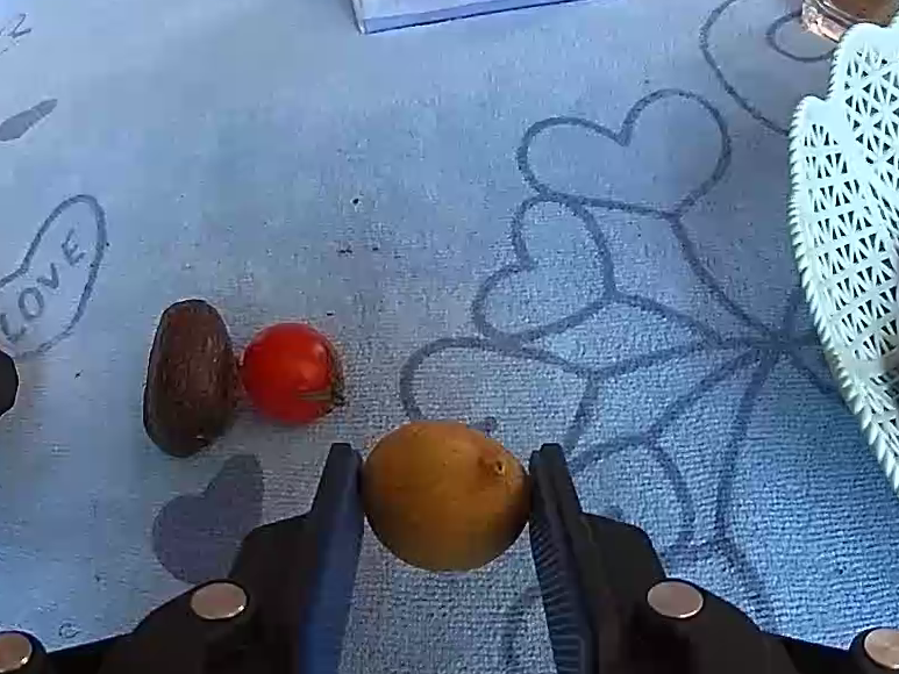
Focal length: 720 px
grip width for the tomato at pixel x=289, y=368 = 0.025 metres.
